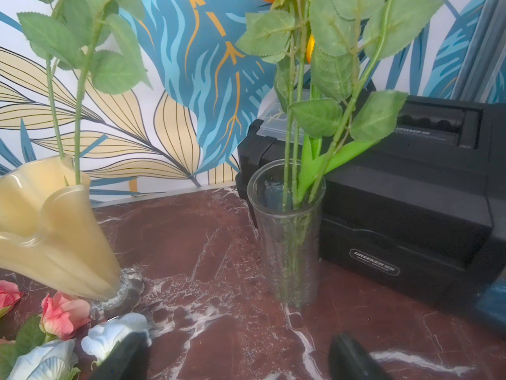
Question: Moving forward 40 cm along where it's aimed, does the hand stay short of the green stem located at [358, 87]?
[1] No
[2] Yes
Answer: 1

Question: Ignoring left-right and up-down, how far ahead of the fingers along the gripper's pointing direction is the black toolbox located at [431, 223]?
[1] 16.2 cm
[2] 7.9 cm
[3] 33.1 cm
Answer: 1

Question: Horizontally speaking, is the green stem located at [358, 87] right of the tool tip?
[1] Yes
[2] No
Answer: 1

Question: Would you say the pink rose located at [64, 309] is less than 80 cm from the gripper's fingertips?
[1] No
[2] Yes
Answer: 2

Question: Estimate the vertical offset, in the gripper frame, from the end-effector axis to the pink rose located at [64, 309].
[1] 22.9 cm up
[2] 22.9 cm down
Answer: 2

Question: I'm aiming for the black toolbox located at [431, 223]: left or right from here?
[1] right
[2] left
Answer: 1

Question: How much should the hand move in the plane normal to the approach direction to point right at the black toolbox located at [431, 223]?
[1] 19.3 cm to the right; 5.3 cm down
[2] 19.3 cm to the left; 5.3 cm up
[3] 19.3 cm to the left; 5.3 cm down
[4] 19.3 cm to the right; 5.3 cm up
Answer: 1

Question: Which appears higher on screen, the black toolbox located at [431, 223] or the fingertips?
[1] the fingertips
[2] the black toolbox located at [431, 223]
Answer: 2

